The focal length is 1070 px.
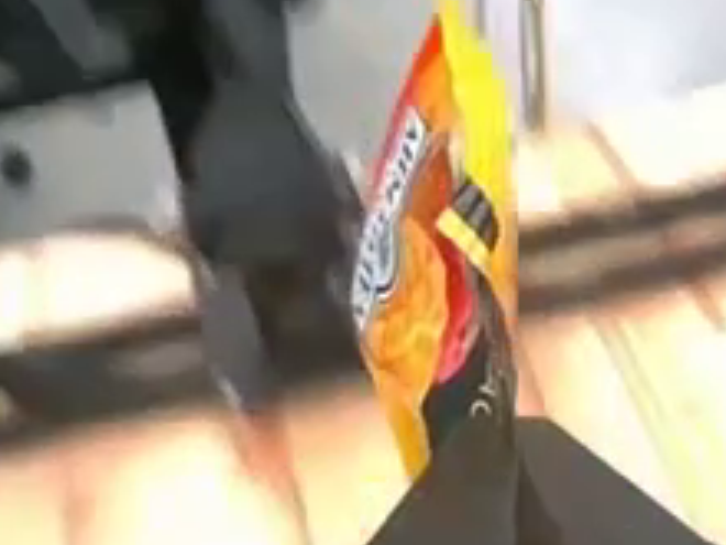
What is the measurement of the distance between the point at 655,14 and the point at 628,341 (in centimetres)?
201.8

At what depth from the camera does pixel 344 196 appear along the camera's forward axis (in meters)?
0.60

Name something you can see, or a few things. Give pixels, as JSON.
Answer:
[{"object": "orange tea sachet", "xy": [430, 259]}]

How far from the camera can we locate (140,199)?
2.12 meters

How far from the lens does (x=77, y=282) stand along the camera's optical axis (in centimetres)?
76.6

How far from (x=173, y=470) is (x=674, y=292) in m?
0.34

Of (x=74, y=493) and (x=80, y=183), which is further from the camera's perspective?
(x=80, y=183)

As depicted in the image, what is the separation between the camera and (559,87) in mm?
2336

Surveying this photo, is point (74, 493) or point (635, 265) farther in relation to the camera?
point (635, 265)

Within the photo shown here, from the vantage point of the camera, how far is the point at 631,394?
649 mm

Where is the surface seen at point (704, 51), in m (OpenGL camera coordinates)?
(0.770, 0.498, -2.384)

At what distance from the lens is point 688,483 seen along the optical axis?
23.59 inches

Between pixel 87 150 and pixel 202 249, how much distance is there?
1.73 m

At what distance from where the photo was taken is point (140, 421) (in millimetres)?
675

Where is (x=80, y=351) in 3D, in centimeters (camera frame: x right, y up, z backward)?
(-18.0, -5.1, -69.1)

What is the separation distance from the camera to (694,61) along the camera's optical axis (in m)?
2.36

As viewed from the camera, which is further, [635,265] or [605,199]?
[605,199]

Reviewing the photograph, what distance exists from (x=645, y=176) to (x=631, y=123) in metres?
0.07
